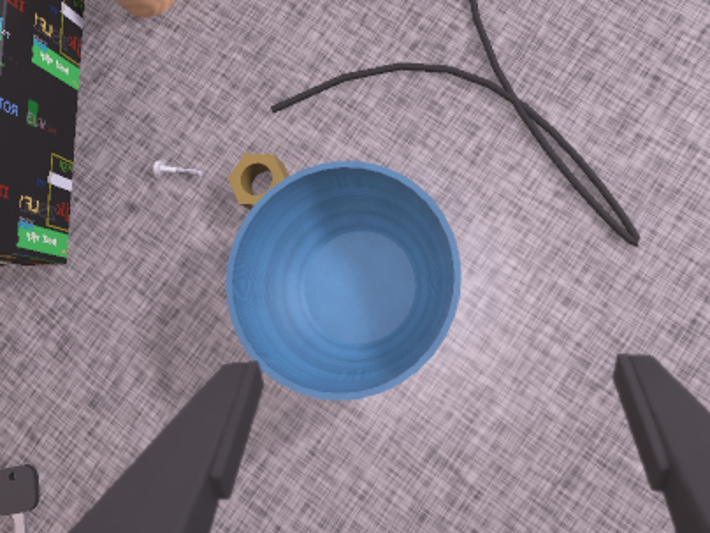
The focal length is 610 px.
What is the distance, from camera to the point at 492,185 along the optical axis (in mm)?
293

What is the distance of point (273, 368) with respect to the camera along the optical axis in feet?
0.880

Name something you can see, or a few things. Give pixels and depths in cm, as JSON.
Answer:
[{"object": "nut", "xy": [250, 173], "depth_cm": 31.8}, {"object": "bowl", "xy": [343, 280], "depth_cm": 30.0}, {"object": "key", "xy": [18, 503], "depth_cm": 32.6}, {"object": "bolt", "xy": [164, 167], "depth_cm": 33.2}]

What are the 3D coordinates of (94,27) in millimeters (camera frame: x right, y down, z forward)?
(-140, -131, 362)

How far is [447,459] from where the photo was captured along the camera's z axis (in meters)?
0.279

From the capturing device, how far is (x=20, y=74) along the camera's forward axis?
1.042ft

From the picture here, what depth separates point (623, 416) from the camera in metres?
0.262

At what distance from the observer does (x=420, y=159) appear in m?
0.304

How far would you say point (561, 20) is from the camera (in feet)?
0.974

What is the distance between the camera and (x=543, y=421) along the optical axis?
0.888ft
